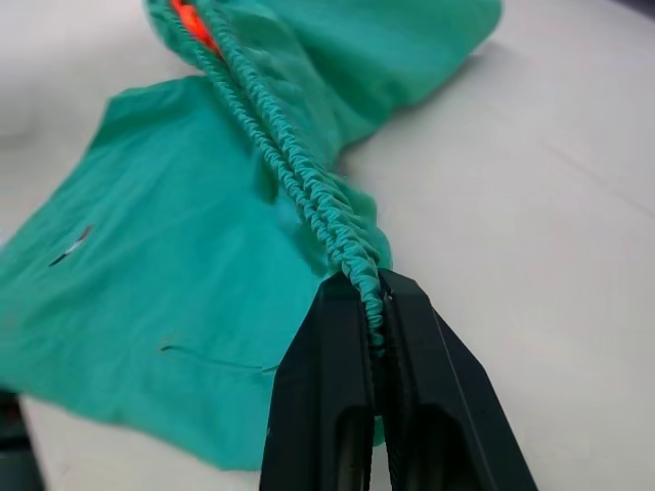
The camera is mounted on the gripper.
pixel (x=203, y=255) camera range:
21.3 cm.
real distance pixel (x=193, y=347) to pixel (x=166, y=441):
4.4 cm.
sensor-to-pixel (x=143, y=234) distance:
22.8 cm.
pixel (x=408, y=327) to pixel (x=203, y=255) dist:
16.5 cm.
pixel (x=166, y=441) distance from viewpoint:
18.6 cm.
